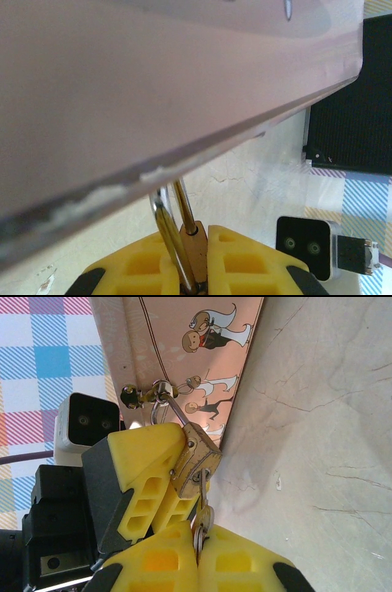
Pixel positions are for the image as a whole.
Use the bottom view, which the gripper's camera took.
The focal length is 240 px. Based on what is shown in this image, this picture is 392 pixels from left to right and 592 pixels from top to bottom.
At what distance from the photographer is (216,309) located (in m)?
0.134

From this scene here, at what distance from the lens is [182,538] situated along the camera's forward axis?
78 mm

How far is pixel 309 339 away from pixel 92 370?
2.246 ft

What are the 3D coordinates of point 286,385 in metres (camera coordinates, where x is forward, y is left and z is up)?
(0.138, -0.052, 0.033)

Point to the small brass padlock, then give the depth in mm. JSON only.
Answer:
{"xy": [196, 458], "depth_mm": 111}

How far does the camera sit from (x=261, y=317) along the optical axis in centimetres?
15.6

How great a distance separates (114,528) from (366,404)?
0.120 meters

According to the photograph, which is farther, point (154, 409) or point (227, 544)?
point (154, 409)

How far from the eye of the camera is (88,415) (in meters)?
0.182

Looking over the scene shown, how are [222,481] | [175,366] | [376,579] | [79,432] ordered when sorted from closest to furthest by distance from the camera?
[376,579]
[175,366]
[79,432]
[222,481]

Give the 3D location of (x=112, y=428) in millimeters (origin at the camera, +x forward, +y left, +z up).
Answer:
(195, 68, 13)

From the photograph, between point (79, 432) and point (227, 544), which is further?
point (79, 432)

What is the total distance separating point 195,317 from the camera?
0.437 ft

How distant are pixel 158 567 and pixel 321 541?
0.300ft

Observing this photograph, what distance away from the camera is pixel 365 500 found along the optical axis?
9.6 centimetres

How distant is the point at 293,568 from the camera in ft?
0.202

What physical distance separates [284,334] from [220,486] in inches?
7.01

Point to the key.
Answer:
(203,503)

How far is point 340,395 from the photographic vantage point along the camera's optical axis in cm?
10.2
